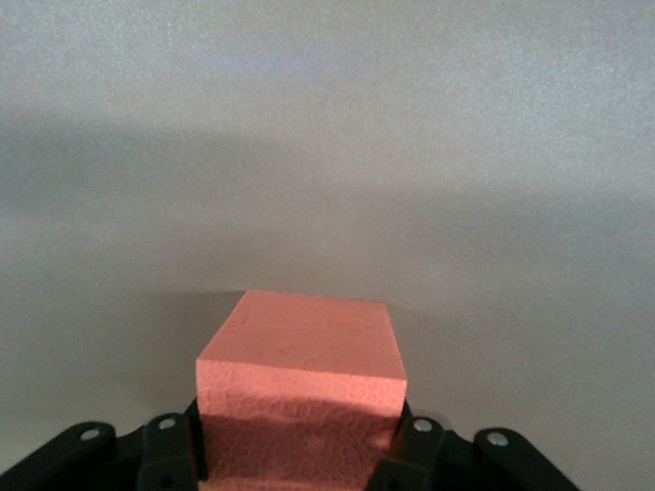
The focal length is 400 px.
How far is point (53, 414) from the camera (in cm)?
18.9
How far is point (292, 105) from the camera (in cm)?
14.4
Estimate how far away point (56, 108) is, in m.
0.146
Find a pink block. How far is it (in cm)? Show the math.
Pixel: (301, 377)
Edges: (198, 390), (405, 390)
Size in pixels = 405 - 198 = 207 px
Physical size: about 6.0 cm
Distance = focal length * physical size / size in pixels = 400 * 6.0 / 207 = 11.6 cm
